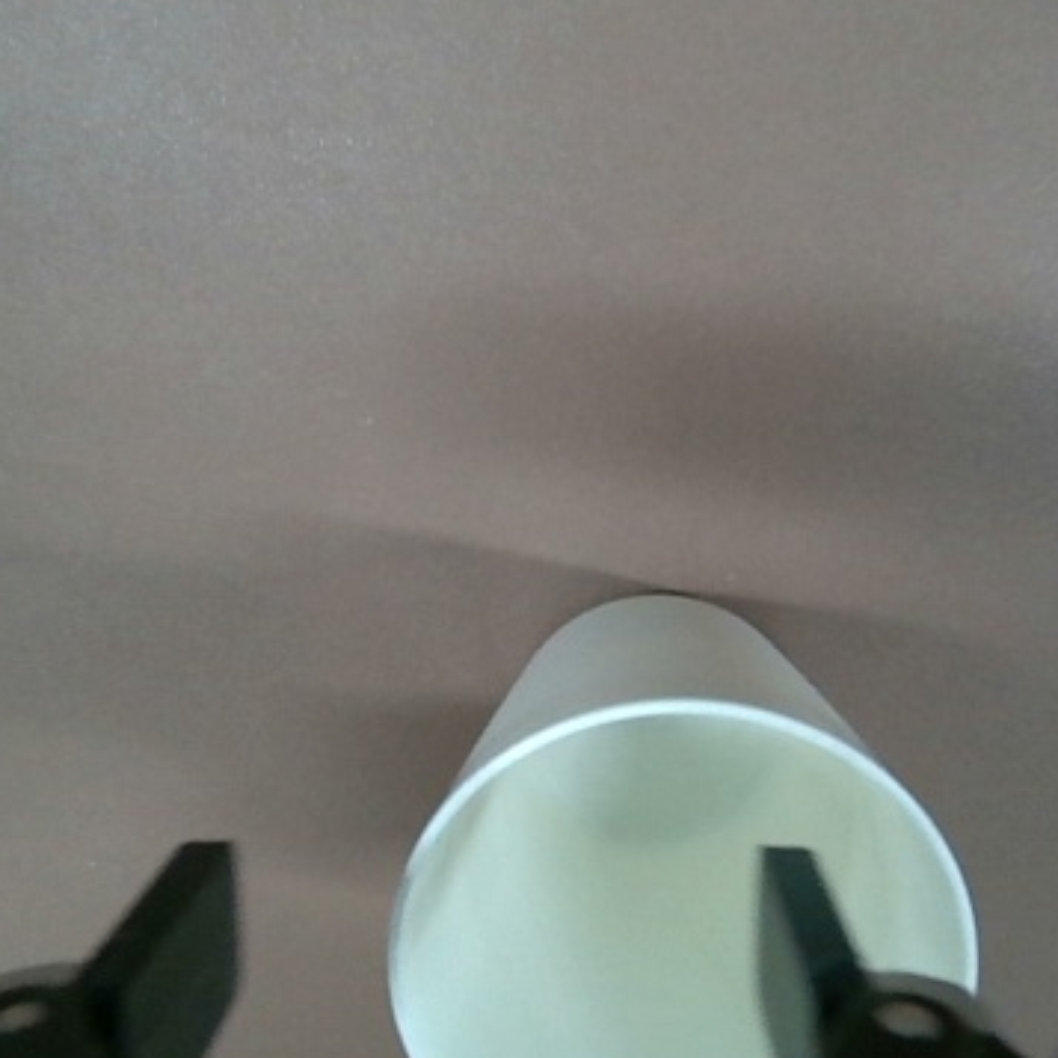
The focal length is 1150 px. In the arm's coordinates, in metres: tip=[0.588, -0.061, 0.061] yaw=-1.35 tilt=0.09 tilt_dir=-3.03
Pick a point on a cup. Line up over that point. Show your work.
Cup: at (573, 920)
Where the gripper would land: (517, 755)
Offset right in the image: about 0.010 m
Offset up in the image: about -0.022 m
Image right, in the arm's axes = (cos(yaw), sin(yaw)) = (cos(-1.35), sin(-1.35)) = (0.219, -0.976)
Image up, in the arm's axes = (-sin(yaw), cos(yaw)) = (0.976, 0.219)
Move = offset right * image right + offset up * image up = 0.010 * (0.219, -0.976) + (-0.022) * (0.976, 0.219) = (-0.019, -0.015) m
New position = tip + move = (0.588, -0.061) + (-0.019, -0.015) = (0.569, -0.076) m
Distance to move = sqrt((-0.019)^2 + (-0.015)^2) = 0.024 m
Already lined up (within 0.02 m)? 0.024 >= 0.02, so no
